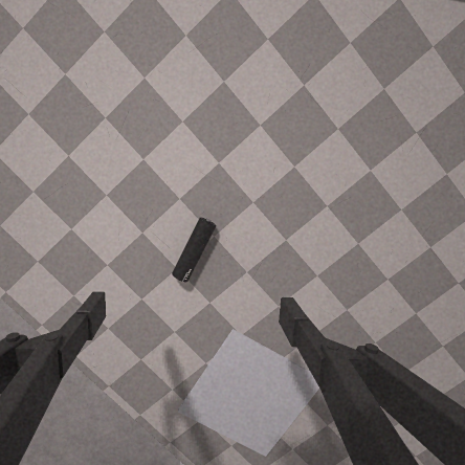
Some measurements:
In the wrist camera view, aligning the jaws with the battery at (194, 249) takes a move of 0.0 inches to the right and 0.6 inches up.
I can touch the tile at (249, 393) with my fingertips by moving 1.9 inches to the right, 4.7 inches down and 2.9 inches forward.
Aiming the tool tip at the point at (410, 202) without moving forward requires 6.5 inches to the right and 1.9 inches up.
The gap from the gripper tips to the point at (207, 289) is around 3.2 inches.
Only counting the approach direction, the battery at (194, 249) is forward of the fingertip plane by 2.5 inches.
